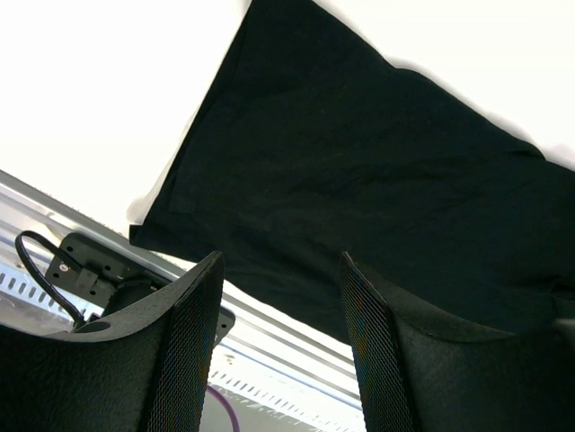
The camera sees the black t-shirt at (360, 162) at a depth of 316 mm.
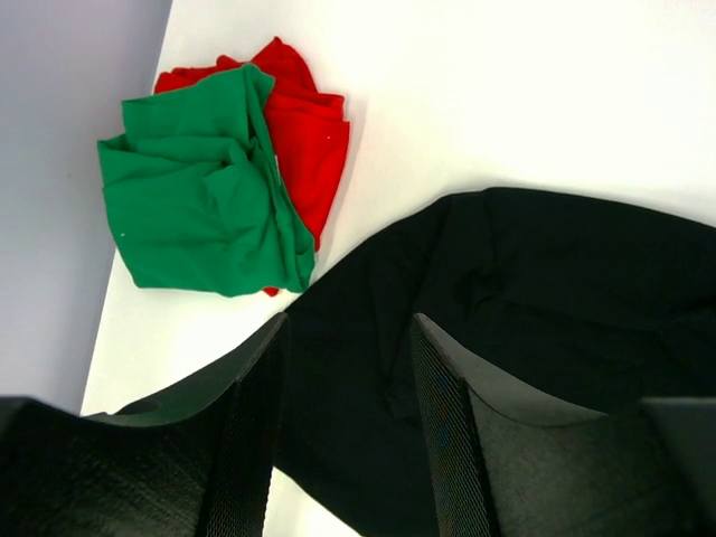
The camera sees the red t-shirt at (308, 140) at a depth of 421 mm.
